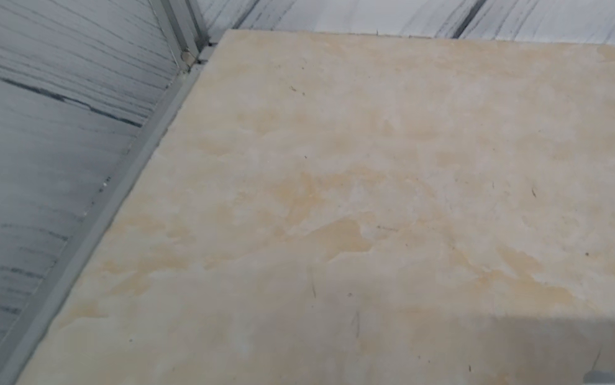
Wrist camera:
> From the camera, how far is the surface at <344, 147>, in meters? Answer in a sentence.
Looking through the camera, the surface at <344, 147> is about 0.305 meters away.
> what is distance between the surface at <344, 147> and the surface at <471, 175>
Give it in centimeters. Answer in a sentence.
The vector from the surface at <344, 147> to the surface at <471, 175> has a length of 9.3 centimeters.
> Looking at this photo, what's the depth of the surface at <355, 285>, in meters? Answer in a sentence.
The distance between the lens and the surface at <355, 285> is 0.237 meters.
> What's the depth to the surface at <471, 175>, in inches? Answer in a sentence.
The z-distance from the camera to the surface at <471, 175> is 10.7 inches.
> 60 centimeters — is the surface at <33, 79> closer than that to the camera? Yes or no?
yes
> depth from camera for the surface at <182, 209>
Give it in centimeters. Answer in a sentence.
Measured from the camera, the surface at <182, 209> is 29.5 centimeters away.
